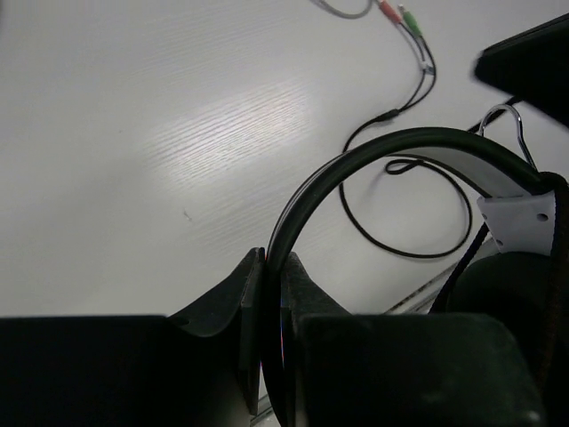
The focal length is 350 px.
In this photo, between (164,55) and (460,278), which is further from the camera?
(164,55)

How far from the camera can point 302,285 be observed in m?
0.101

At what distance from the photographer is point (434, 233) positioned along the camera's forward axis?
0.407 metres

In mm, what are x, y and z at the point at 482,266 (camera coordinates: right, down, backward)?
(95, 23, -167)

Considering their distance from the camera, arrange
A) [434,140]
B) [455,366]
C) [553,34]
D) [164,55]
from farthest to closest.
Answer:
[164,55], [553,34], [434,140], [455,366]

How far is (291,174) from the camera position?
1.215ft

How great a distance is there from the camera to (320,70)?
0.398 meters

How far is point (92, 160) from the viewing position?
32.1 cm

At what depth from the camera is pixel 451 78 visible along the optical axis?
17.56 inches

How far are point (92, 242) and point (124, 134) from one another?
106mm

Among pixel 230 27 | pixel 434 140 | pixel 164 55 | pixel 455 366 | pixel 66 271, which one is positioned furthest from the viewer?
pixel 230 27

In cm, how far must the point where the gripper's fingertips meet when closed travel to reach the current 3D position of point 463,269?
10.1

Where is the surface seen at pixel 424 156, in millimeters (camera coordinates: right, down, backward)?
(57, -26, -144)

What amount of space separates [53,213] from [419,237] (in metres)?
0.373

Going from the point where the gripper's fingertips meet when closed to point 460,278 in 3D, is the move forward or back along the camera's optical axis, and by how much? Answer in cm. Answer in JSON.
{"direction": "forward", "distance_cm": 2.6}

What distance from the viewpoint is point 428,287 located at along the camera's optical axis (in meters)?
0.394

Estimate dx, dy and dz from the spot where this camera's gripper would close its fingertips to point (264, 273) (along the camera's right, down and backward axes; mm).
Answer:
(-2, 3, 28)

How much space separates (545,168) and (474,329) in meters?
0.553

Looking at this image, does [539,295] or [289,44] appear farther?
[289,44]

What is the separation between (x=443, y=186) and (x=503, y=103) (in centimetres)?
15.9

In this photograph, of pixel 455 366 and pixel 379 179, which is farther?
pixel 379 179

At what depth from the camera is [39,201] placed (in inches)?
11.99

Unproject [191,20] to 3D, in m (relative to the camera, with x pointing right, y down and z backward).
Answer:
(-0.101, -0.210, -0.366)

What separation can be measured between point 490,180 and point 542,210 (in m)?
0.023

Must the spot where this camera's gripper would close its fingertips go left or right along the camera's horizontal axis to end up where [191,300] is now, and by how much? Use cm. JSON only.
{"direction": "left", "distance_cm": 8.4}

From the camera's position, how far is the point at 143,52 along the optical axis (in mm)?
348

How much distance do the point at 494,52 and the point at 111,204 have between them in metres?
0.312
